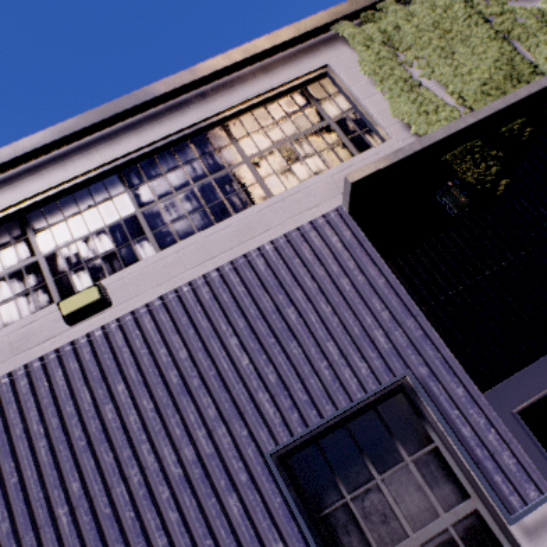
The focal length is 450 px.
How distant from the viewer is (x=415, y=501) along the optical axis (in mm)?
3767

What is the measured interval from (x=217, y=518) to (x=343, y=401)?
4.98ft

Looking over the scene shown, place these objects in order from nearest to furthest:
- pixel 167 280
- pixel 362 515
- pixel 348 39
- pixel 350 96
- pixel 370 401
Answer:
pixel 362 515, pixel 370 401, pixel 167 280, pixel 350 96, pixel 348 39

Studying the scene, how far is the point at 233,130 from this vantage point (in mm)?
5969

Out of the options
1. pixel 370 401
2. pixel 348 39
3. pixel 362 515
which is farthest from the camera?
pixel 348 39

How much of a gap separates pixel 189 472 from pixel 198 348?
118cm

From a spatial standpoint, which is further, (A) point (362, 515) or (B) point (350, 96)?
(B) point (350, 96)

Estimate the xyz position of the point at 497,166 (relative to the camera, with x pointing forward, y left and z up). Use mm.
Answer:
(5056, -2540, 1189)

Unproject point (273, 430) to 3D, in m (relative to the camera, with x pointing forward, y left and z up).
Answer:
(4.03, 0.00, -1.47)

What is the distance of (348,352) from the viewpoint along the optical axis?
4.31 m

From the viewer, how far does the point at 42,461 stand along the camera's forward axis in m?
4.09

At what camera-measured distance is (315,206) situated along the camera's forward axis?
5.14 m

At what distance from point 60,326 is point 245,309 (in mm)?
1939

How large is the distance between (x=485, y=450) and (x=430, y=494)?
0.63 meters

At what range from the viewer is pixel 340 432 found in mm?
4109

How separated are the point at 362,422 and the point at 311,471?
0.67 meters

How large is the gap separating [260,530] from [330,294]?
2327mm

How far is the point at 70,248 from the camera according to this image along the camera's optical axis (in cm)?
534

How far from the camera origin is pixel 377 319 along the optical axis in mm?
4449

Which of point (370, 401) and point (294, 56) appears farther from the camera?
point (294, 56)

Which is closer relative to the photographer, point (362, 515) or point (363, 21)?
point (362, 515)

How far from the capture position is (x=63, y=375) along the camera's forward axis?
4464 millimetres

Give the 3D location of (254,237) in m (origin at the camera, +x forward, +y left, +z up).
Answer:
(5.02, 0.21, 0.38)
